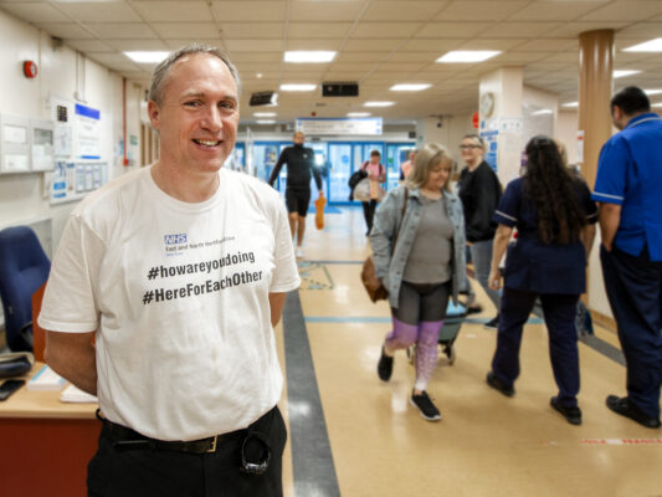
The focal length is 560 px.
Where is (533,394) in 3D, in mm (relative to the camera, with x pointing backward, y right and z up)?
(-3333, 1206, -870)

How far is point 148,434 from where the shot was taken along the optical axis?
1127 millimetres

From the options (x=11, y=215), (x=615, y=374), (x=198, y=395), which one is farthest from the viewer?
(x=11, y=215)

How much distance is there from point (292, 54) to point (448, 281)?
483cm

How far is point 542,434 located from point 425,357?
2.29ft

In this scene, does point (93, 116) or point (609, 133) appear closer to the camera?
point (609, 133)

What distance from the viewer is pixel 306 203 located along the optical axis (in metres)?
8.02

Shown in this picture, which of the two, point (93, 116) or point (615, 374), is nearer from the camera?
point (615, 374)

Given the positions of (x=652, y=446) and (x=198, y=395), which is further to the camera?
(x=652, y=446)

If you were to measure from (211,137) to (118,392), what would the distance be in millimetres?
557

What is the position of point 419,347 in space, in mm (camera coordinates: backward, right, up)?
(-3118, 491, -550)

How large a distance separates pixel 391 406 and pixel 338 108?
11.0 meters

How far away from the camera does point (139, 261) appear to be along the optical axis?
44.4 inches

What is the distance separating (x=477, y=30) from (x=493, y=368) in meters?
3.77

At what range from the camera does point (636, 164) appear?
2.85m

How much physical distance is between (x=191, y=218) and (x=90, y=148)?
6542mm

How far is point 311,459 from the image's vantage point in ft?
8.49

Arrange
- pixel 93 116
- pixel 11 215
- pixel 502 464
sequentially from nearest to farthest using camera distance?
pixel 502 464 → pixel 11 215 → pixel 93 116

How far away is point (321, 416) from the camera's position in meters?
3.02

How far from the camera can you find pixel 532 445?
8.94ft

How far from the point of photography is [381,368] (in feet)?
11.4

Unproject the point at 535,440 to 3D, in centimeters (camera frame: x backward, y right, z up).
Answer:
(-278, 102, -95)

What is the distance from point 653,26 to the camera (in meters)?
5.60
